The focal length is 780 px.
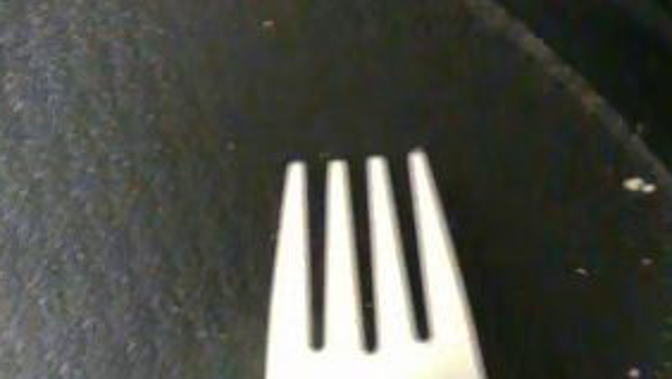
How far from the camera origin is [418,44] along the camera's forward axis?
10.1 centimetres

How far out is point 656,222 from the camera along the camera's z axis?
3.87 inches

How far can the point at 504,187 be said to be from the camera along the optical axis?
0.325 ft

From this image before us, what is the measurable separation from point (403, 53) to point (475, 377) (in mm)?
42

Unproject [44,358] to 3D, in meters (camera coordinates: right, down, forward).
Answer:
(-0.037, 0.021, 0.101)

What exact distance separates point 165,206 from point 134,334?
17mm

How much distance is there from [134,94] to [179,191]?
0.55 inches

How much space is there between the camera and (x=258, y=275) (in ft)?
0.328

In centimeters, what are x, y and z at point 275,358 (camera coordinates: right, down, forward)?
(-0.7, 2.0, 9.4)

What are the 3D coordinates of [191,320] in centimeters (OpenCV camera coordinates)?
(-1.8, 1.6, 10.0)

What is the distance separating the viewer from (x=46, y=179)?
0.102 meters

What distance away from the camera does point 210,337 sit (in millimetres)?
99

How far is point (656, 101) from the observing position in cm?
9.6

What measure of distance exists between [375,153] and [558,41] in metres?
0.028

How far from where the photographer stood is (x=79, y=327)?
10.1 cm

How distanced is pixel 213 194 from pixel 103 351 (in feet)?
0.079

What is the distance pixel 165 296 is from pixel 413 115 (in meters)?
0.039

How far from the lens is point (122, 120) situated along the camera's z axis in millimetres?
101
